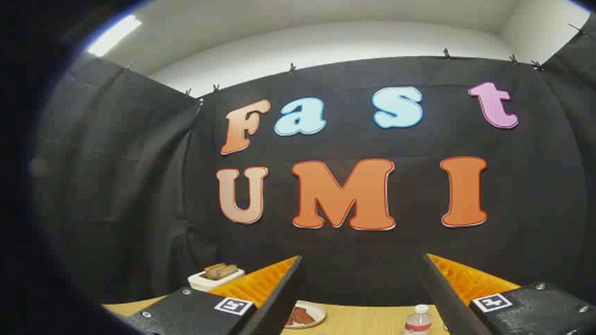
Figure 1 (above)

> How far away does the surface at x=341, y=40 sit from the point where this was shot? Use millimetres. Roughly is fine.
1030mm
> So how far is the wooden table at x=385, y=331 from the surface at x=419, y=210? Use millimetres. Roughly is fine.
451mm
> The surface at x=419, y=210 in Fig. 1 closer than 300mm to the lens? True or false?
false
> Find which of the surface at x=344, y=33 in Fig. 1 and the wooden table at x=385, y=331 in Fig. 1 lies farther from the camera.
the surface at x=344, y=33 in Fig. 1
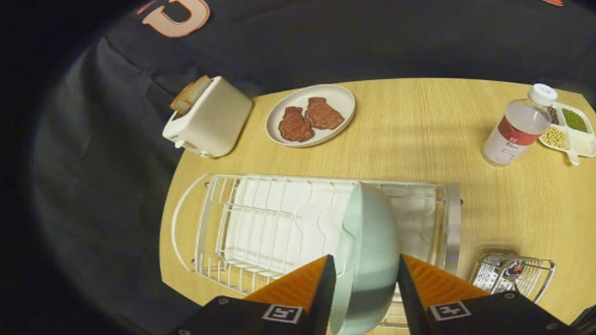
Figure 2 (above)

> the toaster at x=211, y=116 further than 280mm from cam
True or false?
true
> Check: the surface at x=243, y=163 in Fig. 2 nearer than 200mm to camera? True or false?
false
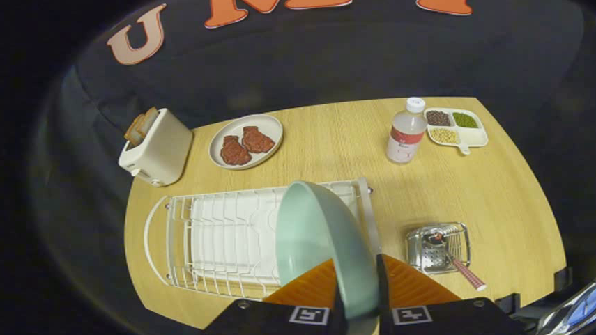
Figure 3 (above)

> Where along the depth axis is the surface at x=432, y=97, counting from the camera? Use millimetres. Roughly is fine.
530mm
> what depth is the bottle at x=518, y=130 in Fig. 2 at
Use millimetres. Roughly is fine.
161mm
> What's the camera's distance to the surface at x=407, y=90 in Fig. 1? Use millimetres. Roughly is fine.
692mm
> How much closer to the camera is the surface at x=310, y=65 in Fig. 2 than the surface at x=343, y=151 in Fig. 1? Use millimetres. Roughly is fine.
240mm
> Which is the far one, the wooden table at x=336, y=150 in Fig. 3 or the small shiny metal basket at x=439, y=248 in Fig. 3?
the wooden table
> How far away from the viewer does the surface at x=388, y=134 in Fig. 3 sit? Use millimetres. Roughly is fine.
484mm
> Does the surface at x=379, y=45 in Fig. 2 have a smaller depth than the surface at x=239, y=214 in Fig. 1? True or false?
true
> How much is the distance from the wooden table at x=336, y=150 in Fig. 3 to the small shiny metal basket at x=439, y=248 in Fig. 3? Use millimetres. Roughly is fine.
309mm
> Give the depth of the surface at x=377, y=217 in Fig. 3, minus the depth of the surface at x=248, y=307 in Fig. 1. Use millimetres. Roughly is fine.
326mm
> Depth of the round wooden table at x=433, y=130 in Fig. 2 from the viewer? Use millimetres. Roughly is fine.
330mm
